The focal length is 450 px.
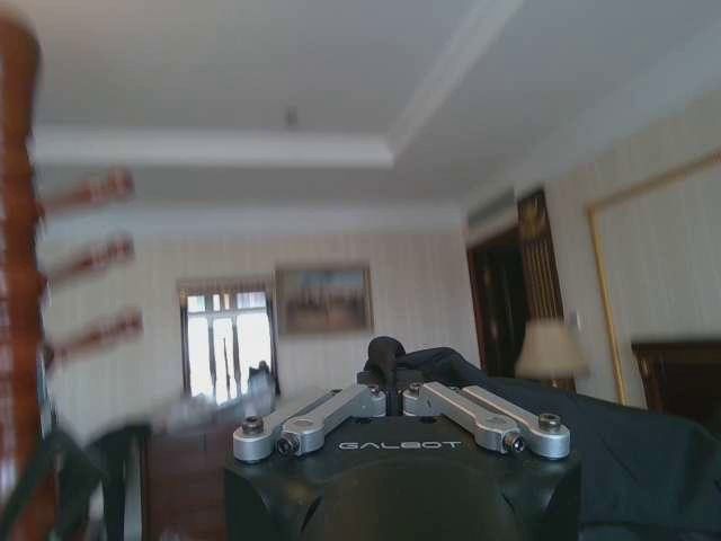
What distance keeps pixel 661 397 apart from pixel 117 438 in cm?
296.0

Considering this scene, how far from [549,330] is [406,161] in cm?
145.4

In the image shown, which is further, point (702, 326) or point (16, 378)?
point (702, 326)

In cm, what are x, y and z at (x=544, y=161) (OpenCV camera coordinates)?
(124.4, -78.4, 302.7)

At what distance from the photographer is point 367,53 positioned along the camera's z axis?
6.685ft

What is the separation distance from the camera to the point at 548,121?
8.771 feet

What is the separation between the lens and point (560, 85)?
2268mm

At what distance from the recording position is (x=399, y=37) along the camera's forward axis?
1952 millimetres

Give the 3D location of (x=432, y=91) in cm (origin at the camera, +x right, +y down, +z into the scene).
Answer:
(36.3, -96.8, 232.3)

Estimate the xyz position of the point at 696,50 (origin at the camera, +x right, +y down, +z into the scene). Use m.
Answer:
(1.514, -1.026, 2.002)

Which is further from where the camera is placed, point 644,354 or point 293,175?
point 293,175

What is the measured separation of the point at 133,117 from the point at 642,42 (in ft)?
8.31

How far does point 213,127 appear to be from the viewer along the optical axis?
257.3 cm

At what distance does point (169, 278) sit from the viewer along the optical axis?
3492 mm

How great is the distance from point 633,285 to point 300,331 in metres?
2.40

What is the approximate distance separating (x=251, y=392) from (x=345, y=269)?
130.5 centimetres

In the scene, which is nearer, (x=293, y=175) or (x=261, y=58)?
(x=261, y=58)

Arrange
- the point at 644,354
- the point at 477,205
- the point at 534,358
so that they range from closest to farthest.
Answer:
the point at 644,354
the point at 534,358
the point at 477,205

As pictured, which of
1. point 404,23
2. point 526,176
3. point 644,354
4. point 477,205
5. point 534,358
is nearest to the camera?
point 404,23

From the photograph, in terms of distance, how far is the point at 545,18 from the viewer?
1.74m

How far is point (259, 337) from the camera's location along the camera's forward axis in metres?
3.56

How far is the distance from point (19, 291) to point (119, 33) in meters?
1.65

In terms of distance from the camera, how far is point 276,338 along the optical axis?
11.815 ft
